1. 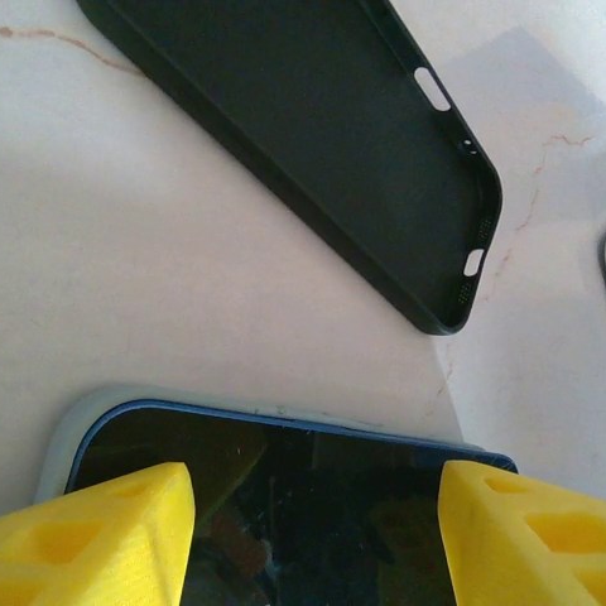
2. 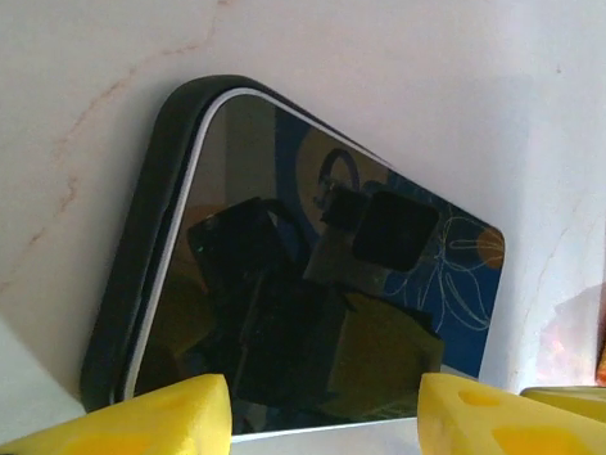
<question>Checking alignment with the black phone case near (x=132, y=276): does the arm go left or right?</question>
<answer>left</answer>
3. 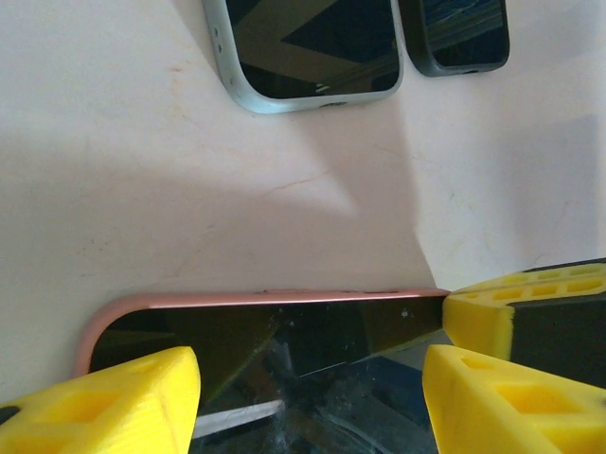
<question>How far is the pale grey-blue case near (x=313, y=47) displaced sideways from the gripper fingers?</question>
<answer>right 0.1 centimeters</answer>
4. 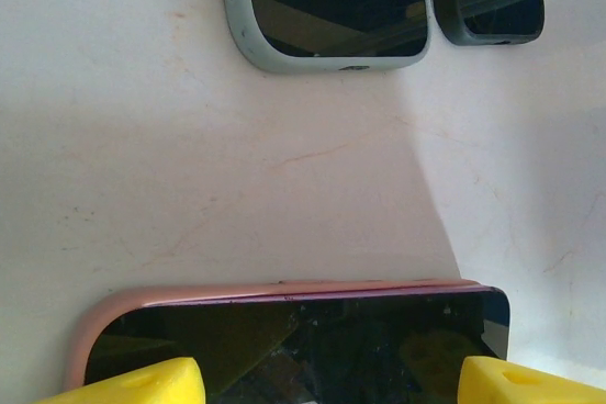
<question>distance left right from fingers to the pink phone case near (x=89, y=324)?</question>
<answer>left 5.0 centimeters</answer>
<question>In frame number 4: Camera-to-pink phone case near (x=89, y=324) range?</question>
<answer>approximately 9.0 centimeters</answer>
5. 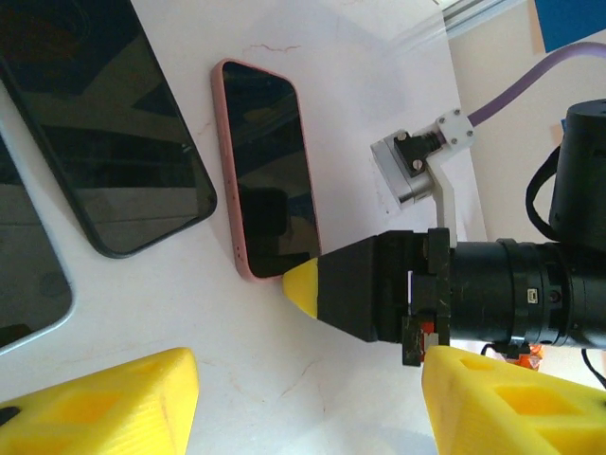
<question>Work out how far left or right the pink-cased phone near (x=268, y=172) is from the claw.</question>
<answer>left 2.7 centimeters</answer>
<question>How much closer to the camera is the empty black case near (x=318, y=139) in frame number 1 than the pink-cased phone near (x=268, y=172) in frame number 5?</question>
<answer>12.1 centimeters</answer>
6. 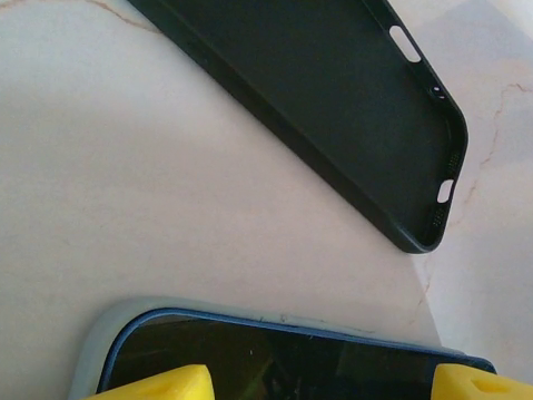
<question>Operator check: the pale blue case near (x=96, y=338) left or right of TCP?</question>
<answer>left</answer>
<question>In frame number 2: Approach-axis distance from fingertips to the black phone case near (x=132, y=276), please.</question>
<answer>approximately 0.6 centimeters</answer>
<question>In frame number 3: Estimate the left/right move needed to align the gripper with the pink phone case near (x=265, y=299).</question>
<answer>left 1.4 centimeters</answer>
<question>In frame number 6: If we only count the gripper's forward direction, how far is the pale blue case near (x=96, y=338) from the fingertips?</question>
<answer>approximately 0.5 centimeters</answer>
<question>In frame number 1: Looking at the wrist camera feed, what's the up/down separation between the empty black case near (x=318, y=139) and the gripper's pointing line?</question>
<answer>up 5.3 centimeters</answer>
